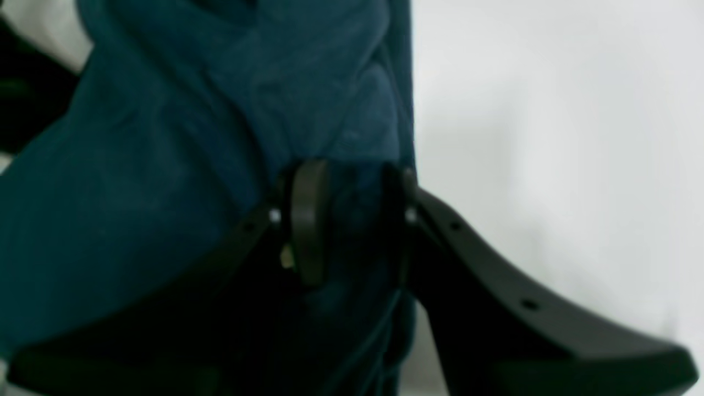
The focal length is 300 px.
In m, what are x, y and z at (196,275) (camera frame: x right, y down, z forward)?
(-0.034, 0.017, 0.065)

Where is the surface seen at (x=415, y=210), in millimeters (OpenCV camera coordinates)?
(18, 4, 87)

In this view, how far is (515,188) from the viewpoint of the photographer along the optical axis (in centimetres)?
15.8

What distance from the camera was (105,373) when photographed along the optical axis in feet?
0.131

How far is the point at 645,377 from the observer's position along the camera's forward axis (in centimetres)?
4.0

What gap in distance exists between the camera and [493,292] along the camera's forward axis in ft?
0.189

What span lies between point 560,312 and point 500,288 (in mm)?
10

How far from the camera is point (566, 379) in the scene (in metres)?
0.040

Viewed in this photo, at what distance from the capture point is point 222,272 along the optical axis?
0.216 feet

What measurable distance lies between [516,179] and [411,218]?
0.102 m

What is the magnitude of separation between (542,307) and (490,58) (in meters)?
0.154

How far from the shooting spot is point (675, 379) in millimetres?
40

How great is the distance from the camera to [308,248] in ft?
0.292
